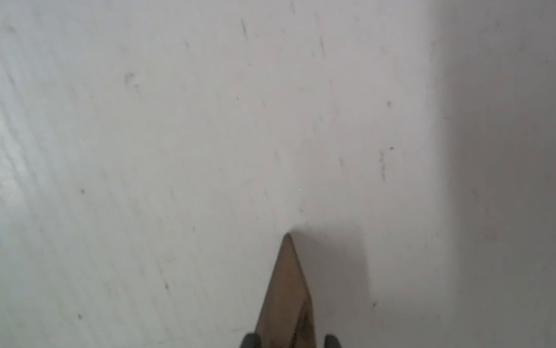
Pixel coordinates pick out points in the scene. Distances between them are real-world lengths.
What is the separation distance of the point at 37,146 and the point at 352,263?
9.7 cm

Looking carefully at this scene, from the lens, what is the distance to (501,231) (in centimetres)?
12.5

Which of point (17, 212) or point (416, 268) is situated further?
point (416, 268)

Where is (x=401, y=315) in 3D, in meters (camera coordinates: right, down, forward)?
(0.045, 0.047, 0.128)

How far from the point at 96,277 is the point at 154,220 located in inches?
0.93

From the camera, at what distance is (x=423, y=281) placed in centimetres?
12.5

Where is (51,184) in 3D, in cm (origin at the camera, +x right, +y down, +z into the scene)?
(-6.0, 0.2, 9.3)

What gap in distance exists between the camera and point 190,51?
8.9 centimetres

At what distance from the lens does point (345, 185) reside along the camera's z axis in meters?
0.108

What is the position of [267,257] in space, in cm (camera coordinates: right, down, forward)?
(-0.3, 2.4, 11.1)

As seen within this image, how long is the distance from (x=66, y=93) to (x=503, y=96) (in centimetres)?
12.7

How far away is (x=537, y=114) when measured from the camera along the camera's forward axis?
113 millimetres

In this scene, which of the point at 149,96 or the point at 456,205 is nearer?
the point at 149,96

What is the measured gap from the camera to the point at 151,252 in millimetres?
103

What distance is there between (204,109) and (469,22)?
80 mm

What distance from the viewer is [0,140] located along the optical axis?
88 mm

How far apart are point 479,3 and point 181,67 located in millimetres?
86

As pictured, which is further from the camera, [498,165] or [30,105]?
[498,165]

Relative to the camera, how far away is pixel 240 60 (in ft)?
0.300

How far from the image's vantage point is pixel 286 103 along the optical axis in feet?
0.318
